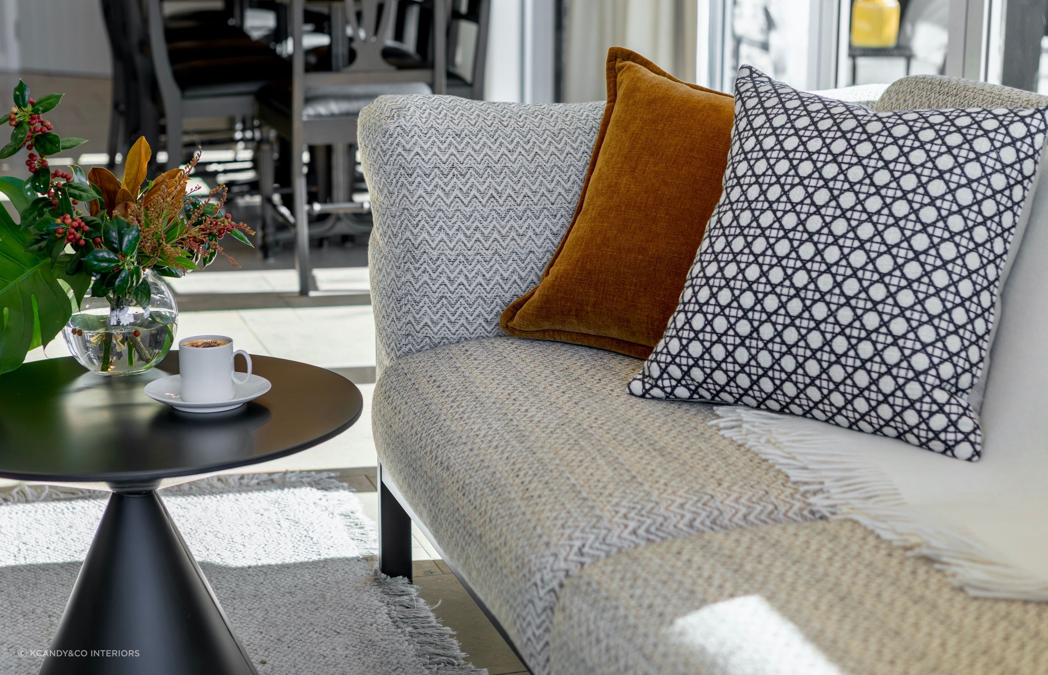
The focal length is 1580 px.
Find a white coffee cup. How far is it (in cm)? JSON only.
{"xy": [210, 370], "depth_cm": 182.5}
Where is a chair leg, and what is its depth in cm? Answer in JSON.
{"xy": [301, 221], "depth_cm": 419.5}
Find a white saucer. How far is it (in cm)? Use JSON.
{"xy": [176, 402], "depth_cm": 181.8}
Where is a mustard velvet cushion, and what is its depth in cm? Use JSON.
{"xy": [634, 215], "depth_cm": 209.2}
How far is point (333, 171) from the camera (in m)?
4.757
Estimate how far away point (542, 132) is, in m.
2.263
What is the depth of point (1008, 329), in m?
1.825
